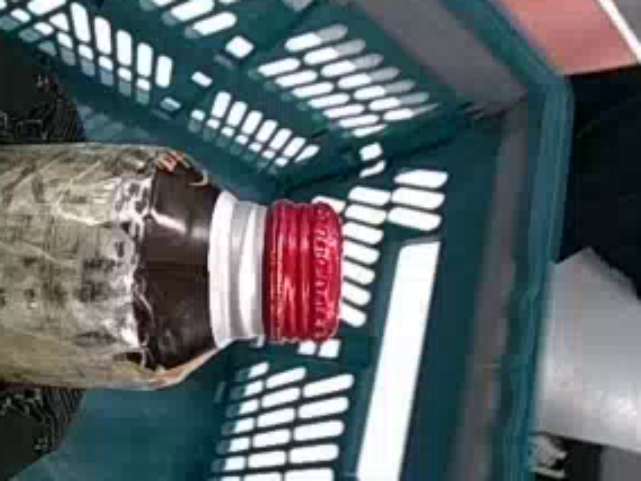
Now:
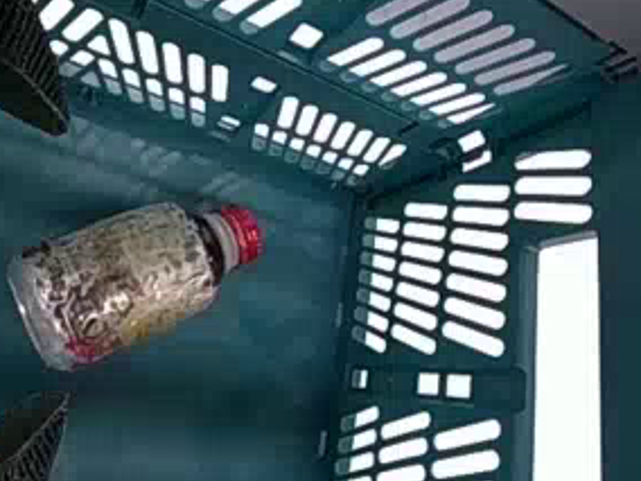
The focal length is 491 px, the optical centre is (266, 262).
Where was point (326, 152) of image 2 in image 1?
[252, 142]
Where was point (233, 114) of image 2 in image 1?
[174, 98]
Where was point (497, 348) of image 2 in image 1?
[360, 320]
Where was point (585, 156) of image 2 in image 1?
[444, 178]
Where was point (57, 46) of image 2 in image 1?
[21, 15]
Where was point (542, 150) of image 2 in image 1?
[417, 168]
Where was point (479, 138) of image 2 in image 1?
[377, 150]
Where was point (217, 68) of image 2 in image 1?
[163, 59]
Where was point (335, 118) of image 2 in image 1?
[260, 116]
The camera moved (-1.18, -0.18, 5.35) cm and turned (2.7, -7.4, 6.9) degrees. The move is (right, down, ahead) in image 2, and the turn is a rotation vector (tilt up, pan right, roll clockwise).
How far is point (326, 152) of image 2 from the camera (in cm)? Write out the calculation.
Match in image 1: (252, 142)
Lens distortion: small
With the camera's turn undone = (252, 142) rotated by (-2.7, 7.4, -6.9) degrees = (302, 165)
Parallax in x = 302 − 326 = -24 px
Pixels from centre = 302 − 266 = 36 px
Depth = (focal length × move right − pixels from centre × move ahead) / parallax = (491 × (-1.18) − 36 × 5.35) / (-24) = (-579.38 − 192.6) / (-24) = -771.98 / (-24) = 32.2 cm
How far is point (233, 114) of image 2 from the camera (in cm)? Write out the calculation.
Match in image 1: (174, 98)
Lens distortion: small
With the camera's turn undone = (174, 98) rotated by (-2.7, 7.4, -6.9) degrees = (222, 134)
Parallax in y = 134 − 114 = 20 px
Pixels from centre = 134 − 262 = -128 px
Depth = (focal length × move down − pixels from centre × move ahead) / parallax = (491 × (-0.18) − (-128) × 5.35) / 20 = (-88.38 − (-684.8)) / 20 = 596.42 / 20 = 29.8 cm
